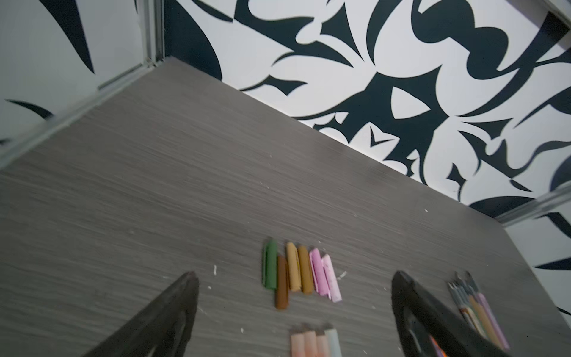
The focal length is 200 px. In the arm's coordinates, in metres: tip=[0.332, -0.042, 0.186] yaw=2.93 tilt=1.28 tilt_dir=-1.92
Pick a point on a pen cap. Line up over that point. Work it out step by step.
Pen cap: pixel (328, 265)
Where the gripper would land: (220, 340)
Offset right in the image ≈ 0.135 m
Offset up in the image ≈ 0.086 m
Image right, in the arm's axes = (cos(yaw), sin(yaw)) = (cos(2.93), sin(2.93)) = (-0.978, 0.210)
Image up, in the arm's axes = (-sin(yaw), cos(yaw)) = (-0.210, -0.978)
Move = offset right · image right + offset up · image up = 0.135 · (-0.978, 0.210) + 0.086 · (-0.210, -0.978) = (-0.150, -0.056) m
Target = tip + move = (0.332, -0.042) + (-0.150, -0.056) = (0.182, -0.098) m
Length of the move = √((-0.150)² + (-0.056)²) = 0.160 m
Lined up to begin with (within 0.02 m)? 0.160 ≥ 0.02, so no
